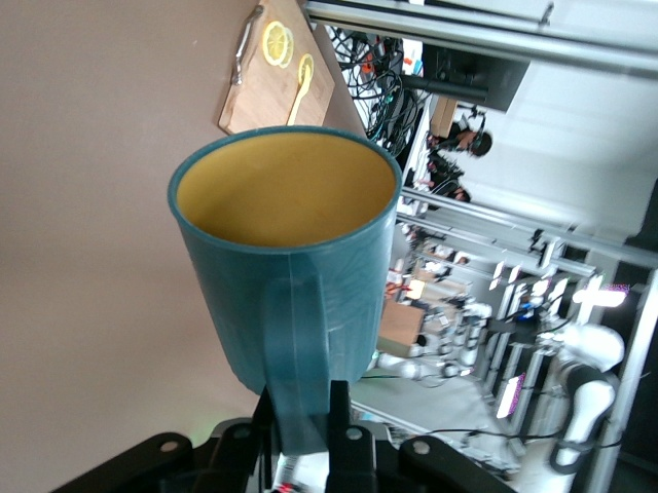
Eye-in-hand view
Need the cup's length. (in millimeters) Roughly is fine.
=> Approximately 106 mm.
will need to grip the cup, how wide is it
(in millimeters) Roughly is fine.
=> It's about 65 mm across.
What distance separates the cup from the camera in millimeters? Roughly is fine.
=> About 173 mm.
